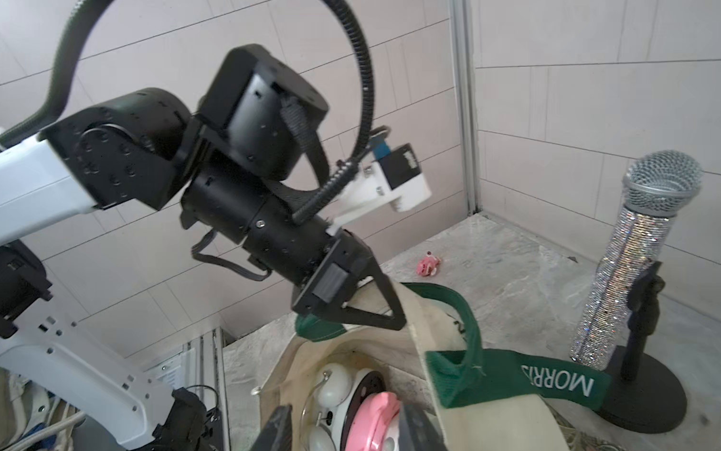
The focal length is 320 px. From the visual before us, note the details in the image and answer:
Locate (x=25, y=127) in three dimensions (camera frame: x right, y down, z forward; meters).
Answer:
(-0.234, -0.064, 0.215)

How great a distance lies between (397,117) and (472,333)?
57.9 centimetres

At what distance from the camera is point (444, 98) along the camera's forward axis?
0.778 metres

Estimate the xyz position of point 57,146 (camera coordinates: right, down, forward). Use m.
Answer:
(-0.208, -0.051, 0.213)

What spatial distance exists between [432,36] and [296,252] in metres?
0.656

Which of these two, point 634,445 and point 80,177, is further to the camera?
point 634,445

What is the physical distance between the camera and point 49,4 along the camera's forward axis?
0.471 metres

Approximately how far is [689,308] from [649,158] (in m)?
0.371

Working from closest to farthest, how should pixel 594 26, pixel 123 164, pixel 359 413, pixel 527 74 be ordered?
pixel 123 164, pixel 359 413, pixel 594 26, pixel 527 74

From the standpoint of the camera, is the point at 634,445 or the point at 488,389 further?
the point at 634,445

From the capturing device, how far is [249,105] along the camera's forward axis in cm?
20.3

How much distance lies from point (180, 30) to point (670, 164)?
2.225 ft

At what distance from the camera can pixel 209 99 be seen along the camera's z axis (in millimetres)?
210

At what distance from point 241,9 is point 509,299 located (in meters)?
0.690

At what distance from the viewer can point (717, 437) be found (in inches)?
14.76

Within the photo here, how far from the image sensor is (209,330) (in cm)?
74.6

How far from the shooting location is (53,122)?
21.2 centimetres

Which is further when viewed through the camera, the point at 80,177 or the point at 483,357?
the point at 483,357

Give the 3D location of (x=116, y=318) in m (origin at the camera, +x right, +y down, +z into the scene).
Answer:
(-0.518, 0.184, 0.657)

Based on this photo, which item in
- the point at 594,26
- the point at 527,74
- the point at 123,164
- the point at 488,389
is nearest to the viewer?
the point at 123,164

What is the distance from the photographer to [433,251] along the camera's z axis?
78.6cm

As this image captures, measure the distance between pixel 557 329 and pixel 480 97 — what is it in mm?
488

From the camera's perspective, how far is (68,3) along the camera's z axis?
47.8cm
